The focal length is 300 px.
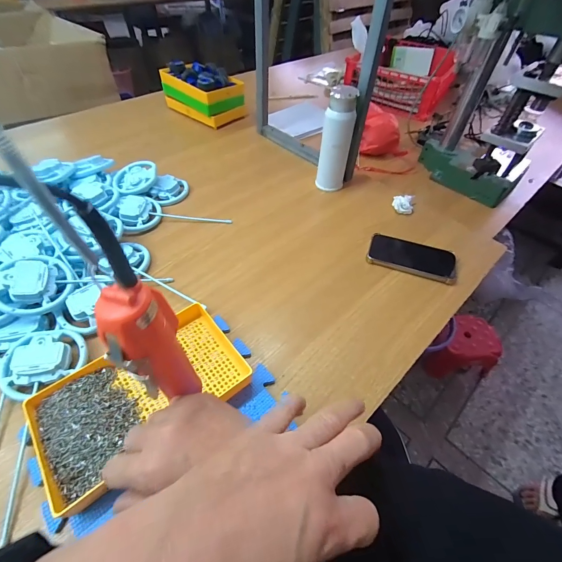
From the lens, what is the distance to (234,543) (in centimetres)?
13.4

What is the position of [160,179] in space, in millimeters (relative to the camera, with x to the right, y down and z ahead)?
(-286, -240, 715)

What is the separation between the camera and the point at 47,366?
41.4 centimetres

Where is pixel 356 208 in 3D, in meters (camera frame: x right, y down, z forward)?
(0.179, -0.173, 0.719)

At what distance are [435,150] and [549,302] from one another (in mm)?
1335

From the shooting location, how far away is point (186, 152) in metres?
0.896

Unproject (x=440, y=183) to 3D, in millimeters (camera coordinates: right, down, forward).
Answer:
(456, -279, 866)

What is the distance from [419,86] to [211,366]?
3.906ft

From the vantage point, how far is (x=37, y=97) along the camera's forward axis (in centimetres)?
116.6

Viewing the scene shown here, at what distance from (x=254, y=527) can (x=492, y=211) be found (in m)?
0.958

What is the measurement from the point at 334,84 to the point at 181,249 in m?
1.169

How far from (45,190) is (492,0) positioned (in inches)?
35.27

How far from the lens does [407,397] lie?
120.7 cm

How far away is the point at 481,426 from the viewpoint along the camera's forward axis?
1.183m

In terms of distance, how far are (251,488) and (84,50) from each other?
5.397 ft

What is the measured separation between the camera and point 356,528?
0.160m

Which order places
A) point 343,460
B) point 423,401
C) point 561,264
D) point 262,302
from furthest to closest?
point 561,264 > point 423,401 > point 262,302 > point 343,460

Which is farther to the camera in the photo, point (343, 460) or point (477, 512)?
point (477, 512)

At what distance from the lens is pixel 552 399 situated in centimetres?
127.9

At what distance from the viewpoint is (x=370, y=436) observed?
7.48 inches

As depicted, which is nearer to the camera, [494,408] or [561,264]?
[494,408]

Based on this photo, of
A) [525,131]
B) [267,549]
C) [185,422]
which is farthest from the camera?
[525,131]
